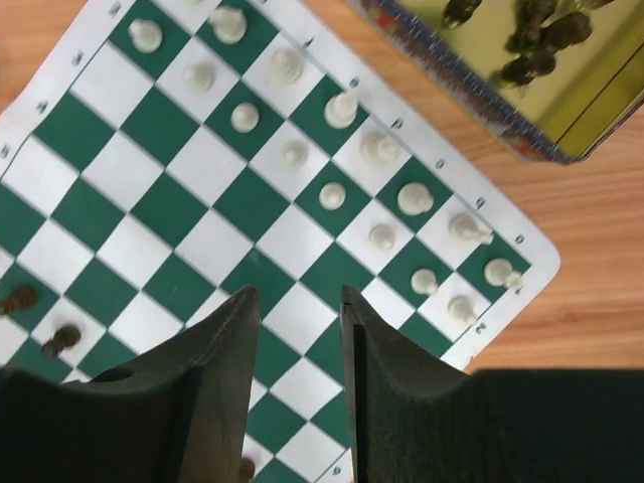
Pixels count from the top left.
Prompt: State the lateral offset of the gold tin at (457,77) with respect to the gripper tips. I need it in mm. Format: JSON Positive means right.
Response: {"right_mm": 82}

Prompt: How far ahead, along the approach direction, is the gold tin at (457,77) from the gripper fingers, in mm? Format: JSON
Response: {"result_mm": 135}

